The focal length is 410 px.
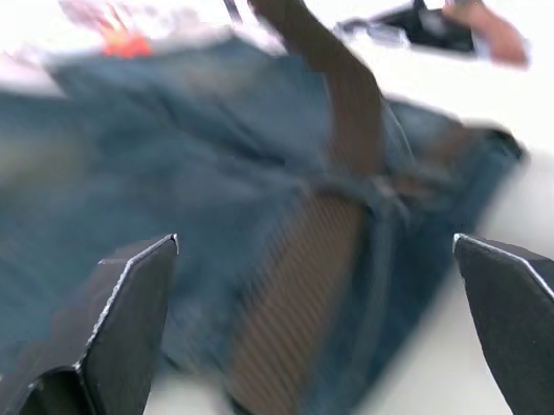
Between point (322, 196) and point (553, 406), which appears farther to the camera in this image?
point (322, 196)

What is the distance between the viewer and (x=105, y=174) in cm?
31.9

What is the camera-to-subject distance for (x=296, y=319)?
0.190m

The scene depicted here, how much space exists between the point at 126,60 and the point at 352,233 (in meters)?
0.444

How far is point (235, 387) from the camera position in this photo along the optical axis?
173mm

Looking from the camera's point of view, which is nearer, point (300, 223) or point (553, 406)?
point (553, 406)

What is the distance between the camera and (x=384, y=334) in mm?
203

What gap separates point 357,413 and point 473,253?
124 millimetres

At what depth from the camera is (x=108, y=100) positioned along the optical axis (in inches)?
15.84

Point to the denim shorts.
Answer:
(107,180)

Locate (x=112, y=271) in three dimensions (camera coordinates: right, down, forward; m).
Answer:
(-0.029, 0.012, 0.074)

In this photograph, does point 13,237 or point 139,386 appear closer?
point 139,386

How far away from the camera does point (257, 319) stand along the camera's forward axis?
0.192m

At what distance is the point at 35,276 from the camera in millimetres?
240

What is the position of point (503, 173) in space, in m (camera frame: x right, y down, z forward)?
(0.190, -0.029, 0.342)

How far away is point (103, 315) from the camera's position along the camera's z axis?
6.4cm

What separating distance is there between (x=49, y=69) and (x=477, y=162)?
0.479 meters

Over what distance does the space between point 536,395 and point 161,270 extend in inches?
3.01
